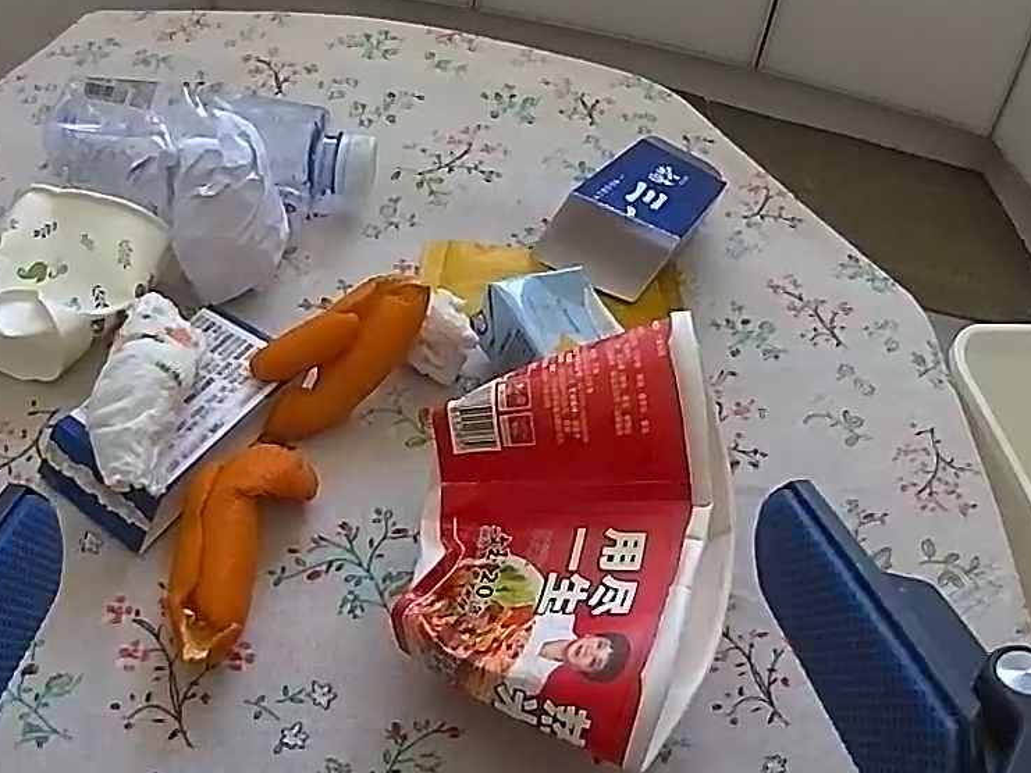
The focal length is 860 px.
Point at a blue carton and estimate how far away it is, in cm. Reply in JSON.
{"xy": [637, 213], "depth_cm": 39.3}
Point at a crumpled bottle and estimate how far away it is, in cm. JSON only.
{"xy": [206, 164], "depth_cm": 36.6}
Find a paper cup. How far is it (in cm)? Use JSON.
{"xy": [60, 282], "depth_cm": 35.7}
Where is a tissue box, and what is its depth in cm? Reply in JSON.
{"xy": [219, 398], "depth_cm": 32.9}
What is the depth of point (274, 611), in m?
0.277
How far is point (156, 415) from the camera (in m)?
0.289
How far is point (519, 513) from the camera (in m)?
0.273
